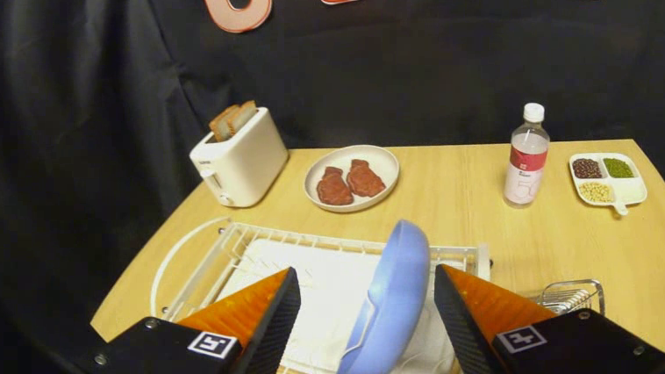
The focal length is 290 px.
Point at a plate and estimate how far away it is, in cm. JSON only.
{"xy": [364, 152], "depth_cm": 61.2}
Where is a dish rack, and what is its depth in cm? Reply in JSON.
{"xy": [254, 250], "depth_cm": 43.6}
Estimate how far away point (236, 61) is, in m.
0.746
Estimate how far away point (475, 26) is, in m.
0.503
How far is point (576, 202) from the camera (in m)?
0.375
